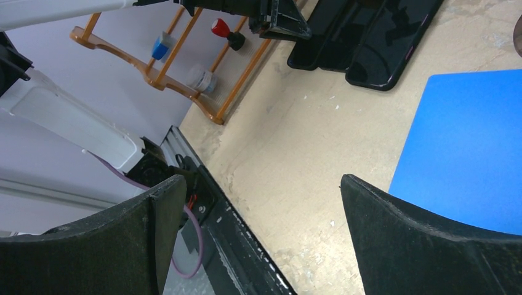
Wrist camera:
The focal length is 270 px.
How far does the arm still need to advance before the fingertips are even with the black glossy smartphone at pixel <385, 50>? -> 24 cm
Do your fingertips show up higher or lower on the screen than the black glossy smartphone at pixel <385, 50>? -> lower
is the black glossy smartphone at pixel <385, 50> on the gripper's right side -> yes
